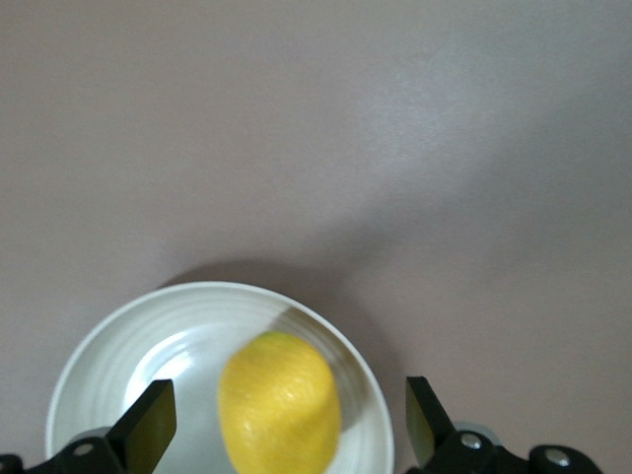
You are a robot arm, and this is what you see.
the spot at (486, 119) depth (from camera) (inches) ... 9.2
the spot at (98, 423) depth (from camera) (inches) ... 9.2
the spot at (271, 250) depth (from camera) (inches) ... 9.5
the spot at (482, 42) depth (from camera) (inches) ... 9.1
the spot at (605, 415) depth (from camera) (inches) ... 9.5
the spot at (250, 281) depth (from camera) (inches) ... 9.6
